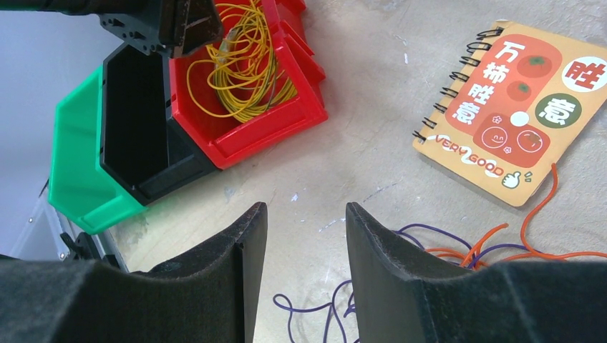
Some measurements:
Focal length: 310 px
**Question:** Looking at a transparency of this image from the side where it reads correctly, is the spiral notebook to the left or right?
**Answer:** right

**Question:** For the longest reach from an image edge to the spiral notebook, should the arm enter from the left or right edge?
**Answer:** left

